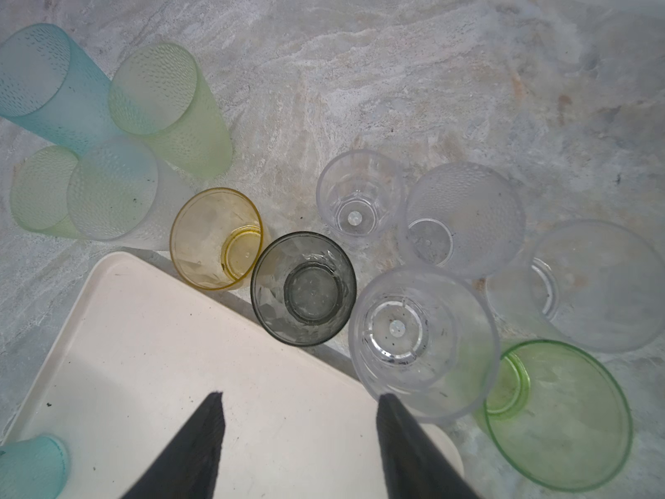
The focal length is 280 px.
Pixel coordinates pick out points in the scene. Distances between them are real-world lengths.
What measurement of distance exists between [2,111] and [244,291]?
0.234 metres

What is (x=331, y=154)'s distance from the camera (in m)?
0.293

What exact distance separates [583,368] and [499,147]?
0.614ft

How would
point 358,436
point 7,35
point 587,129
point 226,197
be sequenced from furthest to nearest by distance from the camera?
1. point 7,35
2. point 587,129
3. point 358,436
4. point 226,197

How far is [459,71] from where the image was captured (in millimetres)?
302

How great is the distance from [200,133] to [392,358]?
0.242 m

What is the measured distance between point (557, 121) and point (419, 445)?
0.324m

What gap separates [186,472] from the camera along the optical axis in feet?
0.201

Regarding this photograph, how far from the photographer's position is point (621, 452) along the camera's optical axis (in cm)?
16.8

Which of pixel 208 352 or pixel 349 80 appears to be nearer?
pixel 208 352

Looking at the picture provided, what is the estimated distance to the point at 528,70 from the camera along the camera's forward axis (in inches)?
11.71

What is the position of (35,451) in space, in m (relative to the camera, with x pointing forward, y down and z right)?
(0.223, 0.171, -0.267)

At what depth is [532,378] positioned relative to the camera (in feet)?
0.797

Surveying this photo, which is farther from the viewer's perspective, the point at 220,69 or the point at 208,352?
the point at 220,69

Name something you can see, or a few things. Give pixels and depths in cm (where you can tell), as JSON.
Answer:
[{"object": "clear glass", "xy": [424, 341]}, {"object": "tray", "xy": [147, 346], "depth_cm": 26.1}]

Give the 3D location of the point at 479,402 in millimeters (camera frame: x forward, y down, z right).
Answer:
(165, 79, 79)

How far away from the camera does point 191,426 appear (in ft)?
0.241

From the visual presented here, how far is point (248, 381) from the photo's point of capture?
253 mm
